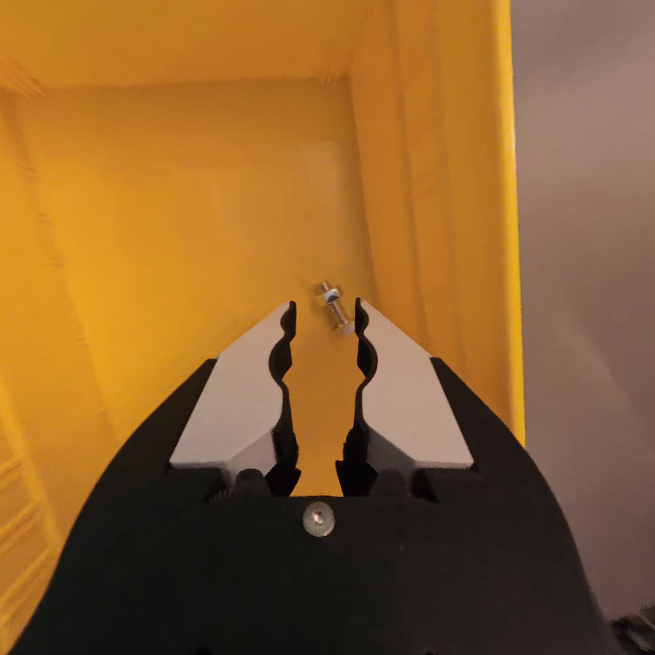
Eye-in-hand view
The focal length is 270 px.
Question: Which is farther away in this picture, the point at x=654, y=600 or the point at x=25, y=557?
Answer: the point at x=654, y=600

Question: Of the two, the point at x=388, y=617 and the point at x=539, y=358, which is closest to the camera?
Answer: the point at x=388, y=617

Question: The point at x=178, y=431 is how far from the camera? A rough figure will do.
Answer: around 7 cm

